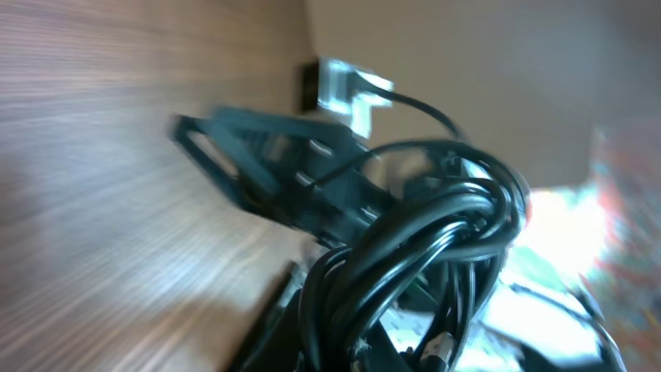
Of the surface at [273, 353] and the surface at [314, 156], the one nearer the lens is the surface at [273, 353].
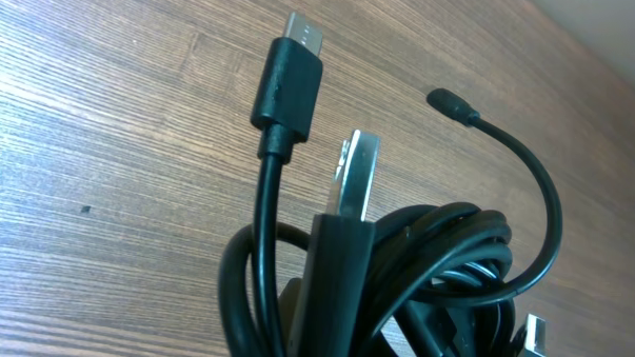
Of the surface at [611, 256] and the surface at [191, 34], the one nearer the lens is the surface at [191, 34].
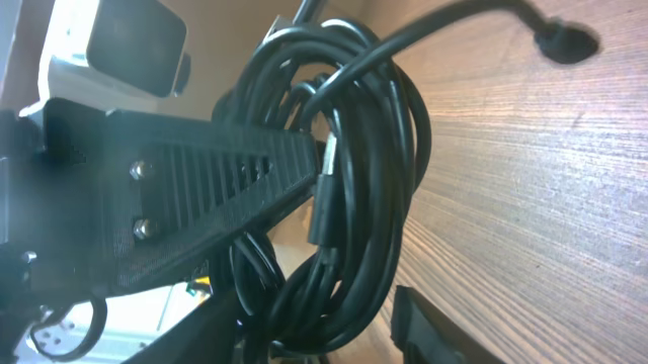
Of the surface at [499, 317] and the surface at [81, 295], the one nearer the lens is the surface at [81, 295].
